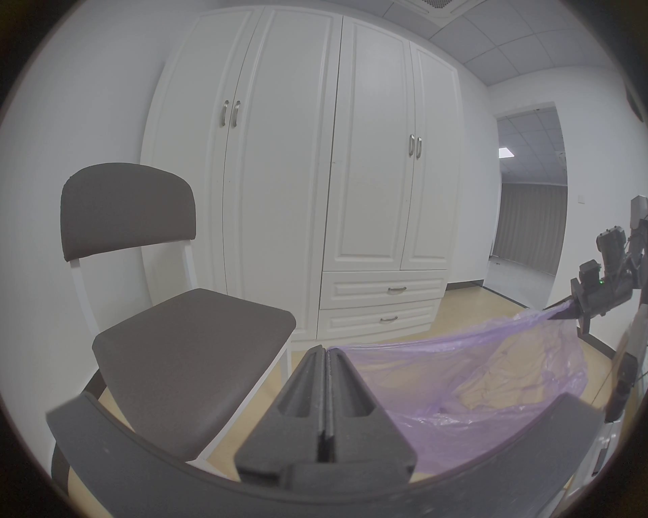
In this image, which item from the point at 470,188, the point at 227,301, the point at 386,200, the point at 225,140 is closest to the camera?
the point at 227,301

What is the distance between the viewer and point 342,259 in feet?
2.44

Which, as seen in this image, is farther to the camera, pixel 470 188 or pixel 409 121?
pixel 470 188

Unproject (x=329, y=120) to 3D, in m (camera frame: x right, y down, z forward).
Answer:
(0.022, -0.549, 0.572)

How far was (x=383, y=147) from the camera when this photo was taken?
649 millimetres

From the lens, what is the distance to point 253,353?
27.5 centimetres

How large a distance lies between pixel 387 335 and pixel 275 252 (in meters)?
0.79

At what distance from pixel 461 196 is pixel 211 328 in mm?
1252

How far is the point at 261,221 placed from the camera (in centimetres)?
62.8

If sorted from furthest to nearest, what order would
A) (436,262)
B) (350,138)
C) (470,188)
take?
(470,188) > (436,262) > (350,138)

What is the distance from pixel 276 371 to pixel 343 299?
1.502ft

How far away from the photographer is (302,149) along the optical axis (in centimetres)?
58.7

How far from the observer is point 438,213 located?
31.53 inches

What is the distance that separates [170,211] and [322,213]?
0.51 m

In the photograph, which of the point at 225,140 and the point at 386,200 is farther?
the point at 386,200

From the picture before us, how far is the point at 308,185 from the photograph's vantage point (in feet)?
2.07

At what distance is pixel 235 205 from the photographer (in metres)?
0.59

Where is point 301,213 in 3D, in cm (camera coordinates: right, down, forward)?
(-8.5, -18.0, 65.5)

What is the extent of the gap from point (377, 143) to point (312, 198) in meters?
0.38

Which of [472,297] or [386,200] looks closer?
[386,200]

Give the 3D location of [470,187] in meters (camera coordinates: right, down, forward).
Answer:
(1.611, -0.799, 1.469)

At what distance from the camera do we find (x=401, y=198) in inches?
28.76

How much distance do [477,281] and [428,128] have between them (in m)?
2.23
